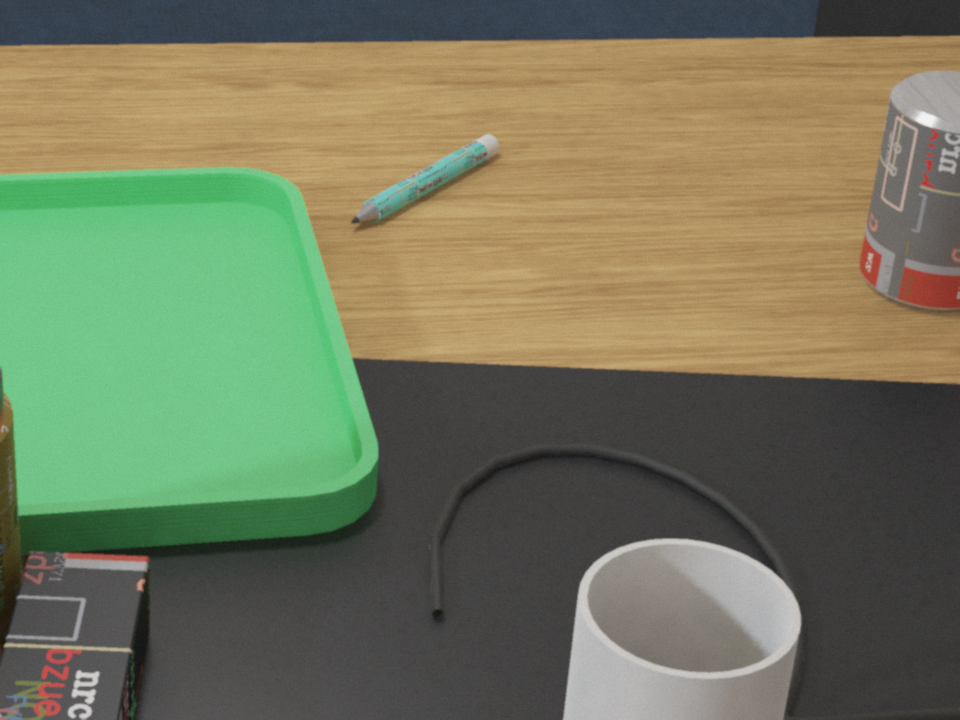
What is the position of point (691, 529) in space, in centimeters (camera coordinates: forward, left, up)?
(96.1, -9.4, -7.6)

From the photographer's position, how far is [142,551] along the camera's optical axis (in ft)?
3.018

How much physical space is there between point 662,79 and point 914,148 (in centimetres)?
30.2

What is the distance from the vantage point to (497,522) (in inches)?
37.63

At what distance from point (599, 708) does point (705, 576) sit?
0.072m

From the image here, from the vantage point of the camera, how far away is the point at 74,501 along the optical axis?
0.942 meters

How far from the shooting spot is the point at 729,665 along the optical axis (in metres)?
0.789

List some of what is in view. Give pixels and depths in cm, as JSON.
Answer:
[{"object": "marker", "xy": [427, 180], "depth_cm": 121.2}]

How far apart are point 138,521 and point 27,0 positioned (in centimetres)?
242.4

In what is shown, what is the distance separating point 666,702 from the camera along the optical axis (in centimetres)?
71.5

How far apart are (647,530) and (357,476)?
13.1 centimetres

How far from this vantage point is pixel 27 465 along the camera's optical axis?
0.962 metres

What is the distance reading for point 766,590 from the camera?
761 mm

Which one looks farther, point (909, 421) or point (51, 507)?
point (909, 421)

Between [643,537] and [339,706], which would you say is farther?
[643,537]

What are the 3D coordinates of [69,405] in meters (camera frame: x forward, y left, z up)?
(1.005, 0.191, -0.021)

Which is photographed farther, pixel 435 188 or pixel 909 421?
pixel 435 188

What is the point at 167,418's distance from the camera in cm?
100.2
